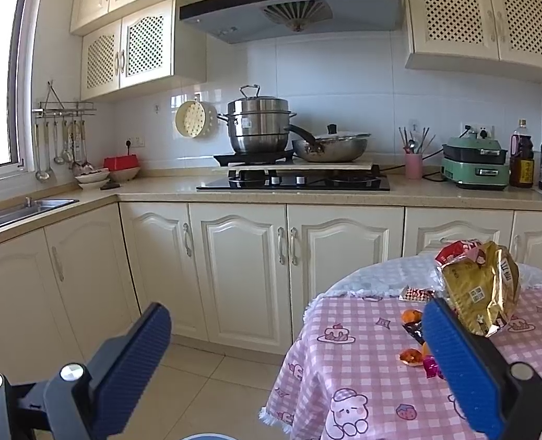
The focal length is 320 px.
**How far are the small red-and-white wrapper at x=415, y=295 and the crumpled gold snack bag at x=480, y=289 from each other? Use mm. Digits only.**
147

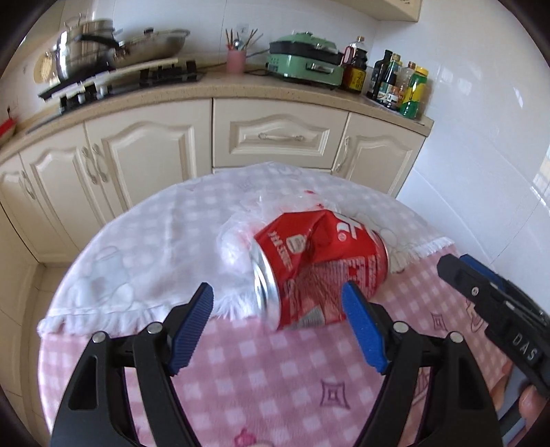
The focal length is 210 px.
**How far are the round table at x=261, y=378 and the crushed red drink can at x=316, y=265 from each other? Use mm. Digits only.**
91

